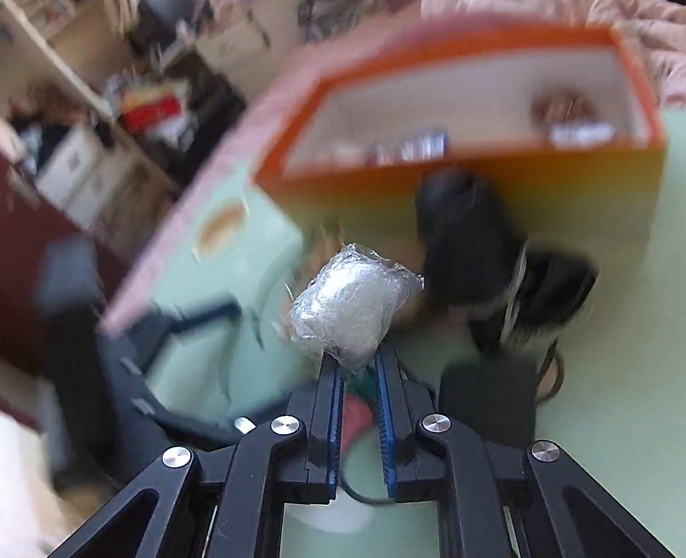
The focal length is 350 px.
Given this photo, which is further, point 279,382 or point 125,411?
point 279,382

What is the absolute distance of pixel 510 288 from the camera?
0.442 feet

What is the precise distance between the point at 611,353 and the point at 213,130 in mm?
1714

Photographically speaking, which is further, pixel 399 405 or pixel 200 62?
pixel 200 62

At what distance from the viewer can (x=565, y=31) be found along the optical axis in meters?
0.153

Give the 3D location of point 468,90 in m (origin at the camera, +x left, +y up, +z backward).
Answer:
(-0.095, 0.143, -0.229)

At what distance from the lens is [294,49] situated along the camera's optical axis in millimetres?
1183

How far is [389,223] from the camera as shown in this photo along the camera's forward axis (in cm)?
21.4

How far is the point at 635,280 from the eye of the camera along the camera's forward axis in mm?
136

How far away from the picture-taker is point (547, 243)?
16.9 centimetres

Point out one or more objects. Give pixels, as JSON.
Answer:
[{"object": "crumpled clear plastic wad", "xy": [354, 304]}]

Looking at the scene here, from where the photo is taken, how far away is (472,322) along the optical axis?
0.499 ft

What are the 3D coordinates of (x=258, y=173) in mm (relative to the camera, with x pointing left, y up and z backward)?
(60, 73, -233)

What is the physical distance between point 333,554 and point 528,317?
15.1cm

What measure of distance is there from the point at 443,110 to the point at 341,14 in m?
1.230

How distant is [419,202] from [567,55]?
0.164 m

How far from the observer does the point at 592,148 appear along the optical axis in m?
0.112

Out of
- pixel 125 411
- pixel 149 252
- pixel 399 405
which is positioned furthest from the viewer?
pixel 149 252
